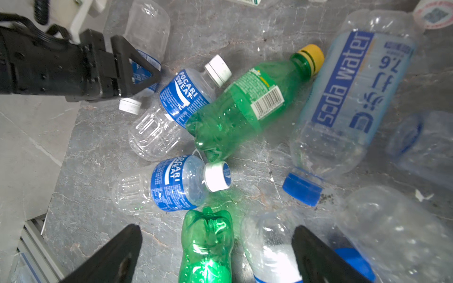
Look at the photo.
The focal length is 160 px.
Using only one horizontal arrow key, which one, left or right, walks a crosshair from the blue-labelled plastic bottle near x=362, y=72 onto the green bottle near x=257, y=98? left
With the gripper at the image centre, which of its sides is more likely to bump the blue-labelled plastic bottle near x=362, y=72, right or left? right
